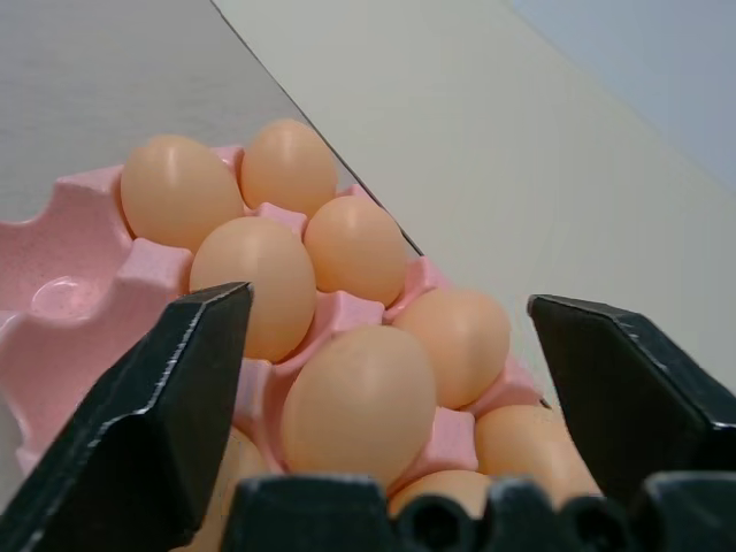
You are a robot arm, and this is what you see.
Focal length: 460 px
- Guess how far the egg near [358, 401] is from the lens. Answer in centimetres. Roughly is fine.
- roughly 11 cm
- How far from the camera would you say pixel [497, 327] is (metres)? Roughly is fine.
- roughly 0.15 m
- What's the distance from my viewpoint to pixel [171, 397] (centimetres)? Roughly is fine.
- roughly 6 cm
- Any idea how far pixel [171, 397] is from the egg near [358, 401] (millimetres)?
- roughly 58 mm
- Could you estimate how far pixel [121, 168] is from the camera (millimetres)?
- roughly 156 mm
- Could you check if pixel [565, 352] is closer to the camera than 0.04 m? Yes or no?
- no
